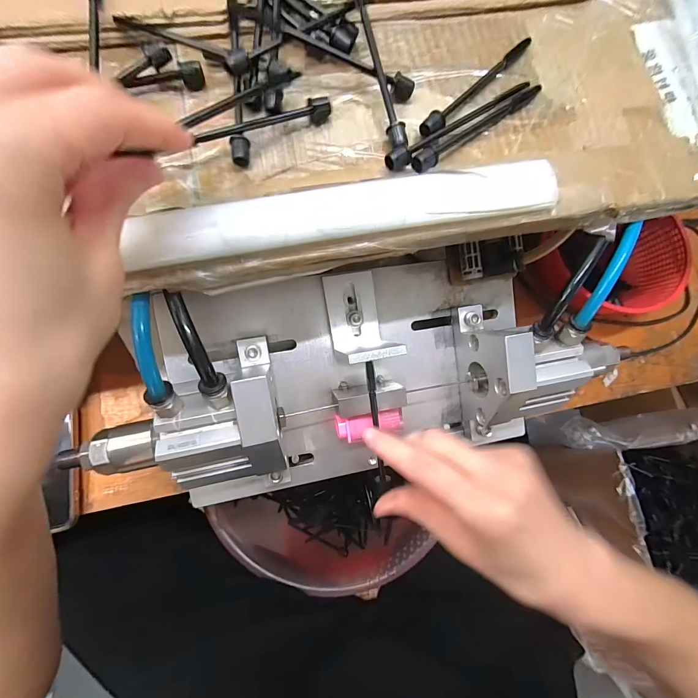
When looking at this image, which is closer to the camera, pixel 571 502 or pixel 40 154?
pixel 40 154

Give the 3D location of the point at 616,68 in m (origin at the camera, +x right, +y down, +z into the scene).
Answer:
(0.171, -0.179, 0.218)

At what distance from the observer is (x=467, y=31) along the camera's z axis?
0.699 ft

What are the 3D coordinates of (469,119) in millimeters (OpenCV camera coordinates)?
(69, -132, 196)

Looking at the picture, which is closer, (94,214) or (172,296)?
(94,214)

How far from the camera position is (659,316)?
35.4cm

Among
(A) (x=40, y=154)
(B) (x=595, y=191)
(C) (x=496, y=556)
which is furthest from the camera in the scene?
(B) (x=595, y=191)

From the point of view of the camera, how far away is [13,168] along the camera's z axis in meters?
0.08

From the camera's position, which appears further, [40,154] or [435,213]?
[435,213]

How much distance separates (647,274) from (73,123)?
1.507ft

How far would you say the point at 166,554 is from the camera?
15.98 inches

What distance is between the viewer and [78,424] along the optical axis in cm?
27.1

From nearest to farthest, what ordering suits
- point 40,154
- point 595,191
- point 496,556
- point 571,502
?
point 40,154
point 496,556
point 595,191
point 571,502

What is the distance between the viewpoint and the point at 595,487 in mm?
640

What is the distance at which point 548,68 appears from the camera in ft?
0.70

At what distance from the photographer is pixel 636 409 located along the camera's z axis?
0.90 meters

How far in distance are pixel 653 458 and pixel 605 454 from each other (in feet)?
0.92

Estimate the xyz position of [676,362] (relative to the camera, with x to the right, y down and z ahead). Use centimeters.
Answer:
(33.0, 1.3, 34.5)

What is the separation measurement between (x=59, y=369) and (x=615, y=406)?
1178mm

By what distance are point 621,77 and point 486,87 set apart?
3.60 inches

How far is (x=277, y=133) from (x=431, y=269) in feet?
0.47

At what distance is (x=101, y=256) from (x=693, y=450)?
3.648 feet

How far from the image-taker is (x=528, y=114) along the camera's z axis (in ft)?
0.68
